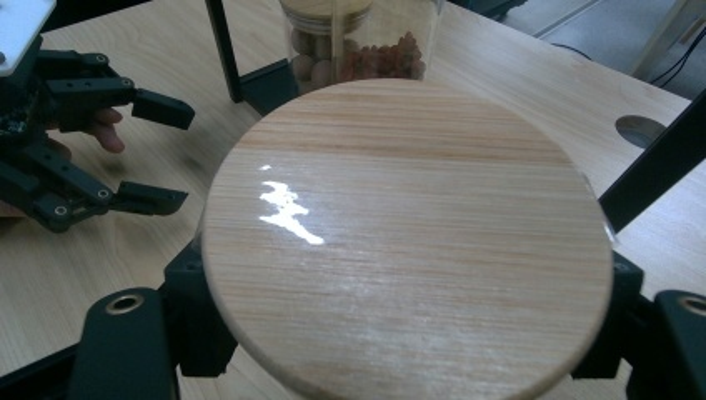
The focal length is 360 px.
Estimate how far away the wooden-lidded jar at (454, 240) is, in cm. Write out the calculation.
Actual span ≈ 7.7 cm
Edge pixels: (203, 240), (606, 240)
Span in the image = 606 - 203 = 403 px
Distance = focal length × actual span / span in the image = 360 × 7.7 / 403 = 6.9 cm
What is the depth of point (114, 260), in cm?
22.8
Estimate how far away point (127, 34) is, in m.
0.41
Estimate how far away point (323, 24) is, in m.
0.24
